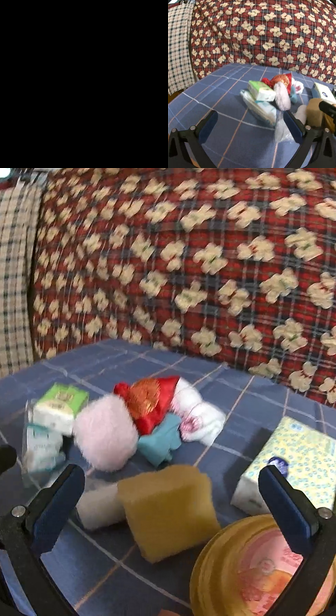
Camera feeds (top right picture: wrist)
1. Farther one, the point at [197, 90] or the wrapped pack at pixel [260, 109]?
the point at [197, 90]
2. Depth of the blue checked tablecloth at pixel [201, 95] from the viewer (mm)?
229 mm
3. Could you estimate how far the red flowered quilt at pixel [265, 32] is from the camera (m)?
0.415 m
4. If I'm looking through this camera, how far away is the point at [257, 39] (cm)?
45.6 cm
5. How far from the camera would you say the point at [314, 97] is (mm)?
245 mm
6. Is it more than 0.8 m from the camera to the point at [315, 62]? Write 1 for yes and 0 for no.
0
